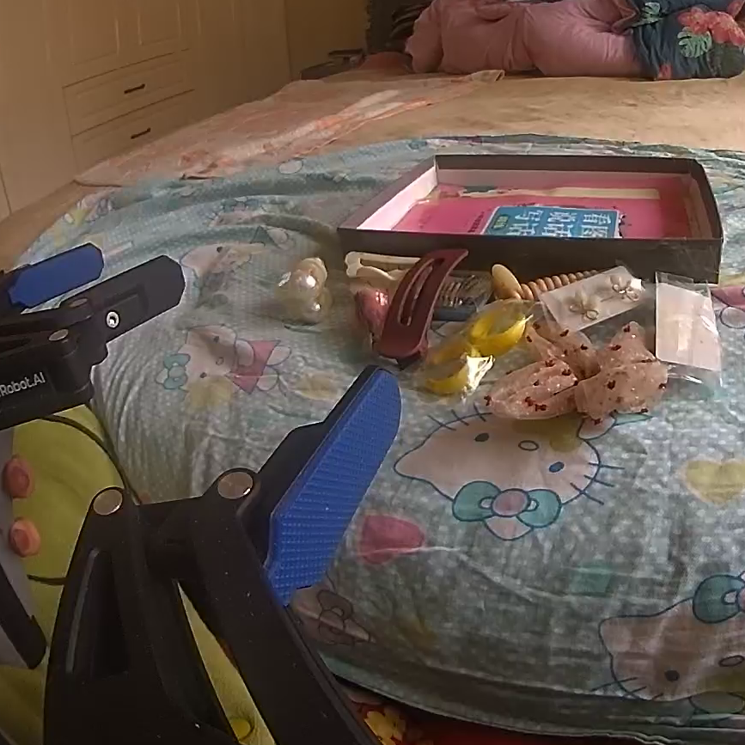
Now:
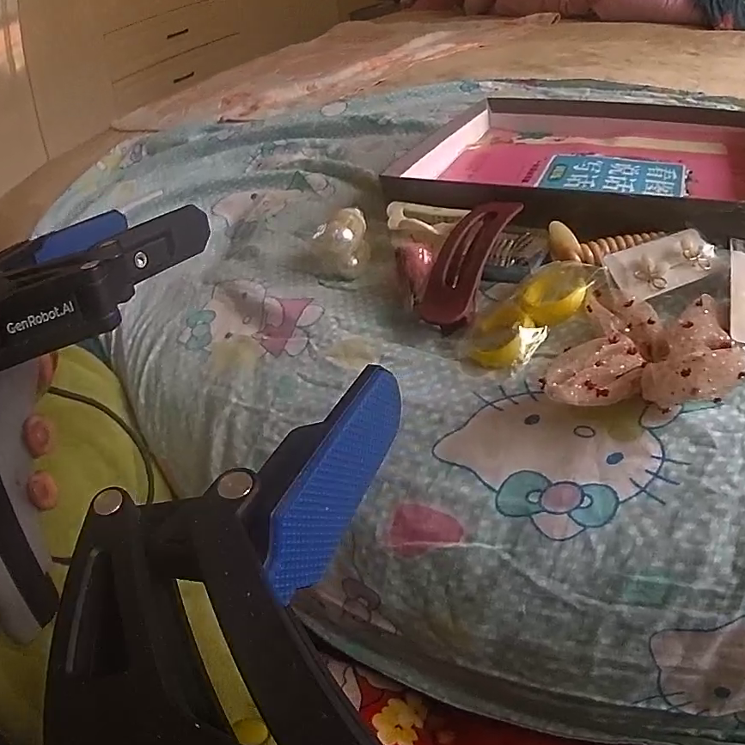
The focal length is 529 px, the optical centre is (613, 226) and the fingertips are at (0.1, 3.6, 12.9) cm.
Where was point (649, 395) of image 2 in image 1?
[582, 407]
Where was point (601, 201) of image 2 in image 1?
[540, 245]
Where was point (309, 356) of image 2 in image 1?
[279, 391]
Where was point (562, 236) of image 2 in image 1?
[503, 278]
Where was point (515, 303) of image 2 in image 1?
[463, 337]
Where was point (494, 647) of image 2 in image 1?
[459, 644]
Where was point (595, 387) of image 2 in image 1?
[533, 403]
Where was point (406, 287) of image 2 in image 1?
[365, 328]
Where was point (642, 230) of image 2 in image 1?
[576, 270]
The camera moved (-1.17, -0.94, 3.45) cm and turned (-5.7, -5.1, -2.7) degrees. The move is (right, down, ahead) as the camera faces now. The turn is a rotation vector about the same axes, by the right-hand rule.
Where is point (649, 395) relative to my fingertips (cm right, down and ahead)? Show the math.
Match in image 1: (582, 407)
Lens distortion: too large to triangulate
Depth by eye ≈ 22.4 cm
Right of the camera ≈ 1.6 cm
Down from the camera ≈ 7.4 cm
Offset = (right, down, depth) − fingertips = (1.6, 7.4, 22.4) − (0.1, 3.6, 12.9) = (1.5, 3.8, 9.5) cm
Is that point where the fingertips would close? no
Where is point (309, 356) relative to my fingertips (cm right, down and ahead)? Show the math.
Match in image 1: (279, 391)
Lens distortion: too large to triangulate
Depth by eye ≈ 26.1 cm
Right of the camera ≈ -17.4 cm
Down from the camera ≈ 7.4 cm
Offset = (right, down, depth) − fingertips = (-17.4, 7.4, 26.1) − (0.1, 3.6, 12.9) = (-17.5, 3.8, 13.2) cm
Is that point where the fingertips would close? no
